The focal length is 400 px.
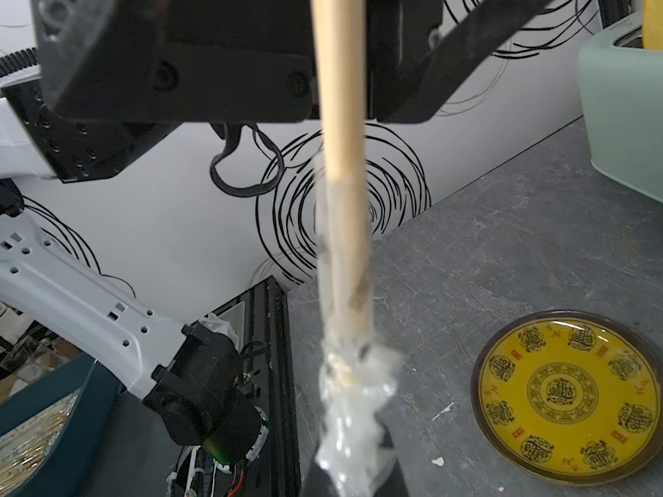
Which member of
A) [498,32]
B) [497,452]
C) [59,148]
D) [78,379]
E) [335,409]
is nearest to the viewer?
[335,409]

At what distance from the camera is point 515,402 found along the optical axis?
36.1 cm

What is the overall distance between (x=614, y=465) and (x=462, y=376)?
0.144m

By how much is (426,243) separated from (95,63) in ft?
1.815

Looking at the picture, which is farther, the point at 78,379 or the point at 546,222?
the point at 78,379

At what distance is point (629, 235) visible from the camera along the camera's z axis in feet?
1.398

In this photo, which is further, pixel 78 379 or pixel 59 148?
pixel 78 379

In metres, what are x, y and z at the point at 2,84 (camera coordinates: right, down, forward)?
(-0.183, -0.086, 0.229)

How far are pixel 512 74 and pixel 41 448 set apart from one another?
36.58 inches

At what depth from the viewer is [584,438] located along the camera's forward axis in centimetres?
31.5

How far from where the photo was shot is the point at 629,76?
1.223ft

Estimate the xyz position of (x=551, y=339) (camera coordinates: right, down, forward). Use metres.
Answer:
(0.212, 0.080, 0.384)

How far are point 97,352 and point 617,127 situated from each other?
57.0 centimetres

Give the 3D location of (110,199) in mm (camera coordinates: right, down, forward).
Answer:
(-351, -75, 659)

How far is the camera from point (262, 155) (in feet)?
2.174

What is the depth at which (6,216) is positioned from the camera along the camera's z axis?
365mm

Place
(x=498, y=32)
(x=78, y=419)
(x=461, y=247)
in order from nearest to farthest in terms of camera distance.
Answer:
(x=498, y=32) < (x=461, y=247) < (x=78, y=419)

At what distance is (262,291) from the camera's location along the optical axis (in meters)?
0.732

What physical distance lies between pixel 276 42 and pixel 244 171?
56.5 cm

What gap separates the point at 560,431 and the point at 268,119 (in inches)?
13.26

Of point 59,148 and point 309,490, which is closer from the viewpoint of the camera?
point 309,490

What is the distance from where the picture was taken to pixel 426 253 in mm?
582

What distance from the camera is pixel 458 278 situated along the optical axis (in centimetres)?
51.4
